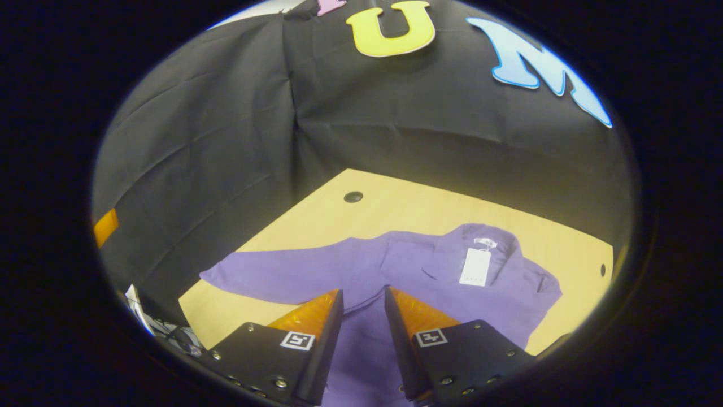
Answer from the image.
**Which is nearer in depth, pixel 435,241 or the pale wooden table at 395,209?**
pixel 435,241

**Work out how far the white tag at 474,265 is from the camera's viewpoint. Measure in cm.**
26.3 cm

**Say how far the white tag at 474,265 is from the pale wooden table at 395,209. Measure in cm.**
24.1 cm

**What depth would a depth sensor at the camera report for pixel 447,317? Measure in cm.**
8.6 cm

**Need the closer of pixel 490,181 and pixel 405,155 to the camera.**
pixel 490,181

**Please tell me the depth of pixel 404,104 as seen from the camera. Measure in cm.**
42.3 cm

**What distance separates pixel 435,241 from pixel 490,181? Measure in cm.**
26.3 cm

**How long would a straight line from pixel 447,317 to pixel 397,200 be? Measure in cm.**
40.2 cm

